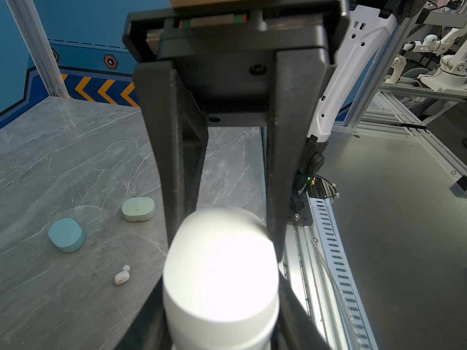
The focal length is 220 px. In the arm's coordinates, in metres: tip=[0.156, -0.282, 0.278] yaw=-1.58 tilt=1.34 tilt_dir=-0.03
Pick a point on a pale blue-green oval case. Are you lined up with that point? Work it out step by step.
Pale blue-green oval case: at (65, 232)
Going straight down, the gripper lands: below the image
Gap right in the image ~ -0.245 m
Gap up in the image ~ 0.162 m
Image right, in the arm's axes = (cos(yaw), sin(yaw)) = (cos(-1.58), sin(-1.58)) = (-0.009, -1.000)
Image up, in the arm's axes = (-sin(yaw), cos(yaw)) = (1.000, -0.009)
Move = gap right * image right + gap up * image up = -0.245 * (-0.009, -1.000) + 0.162 * (1.000, -0.009) = (0.164, 0.244) m
Goal = tip + move = (0.156, -0.282) + (0.164, 0.244) = (0.320, -0.038) m
Length of the move = sqrt(0.164**2 + 0.244**2) = 0.294 m
Lined up (within 0.02 m)? 0.294 >= 0.02, so no
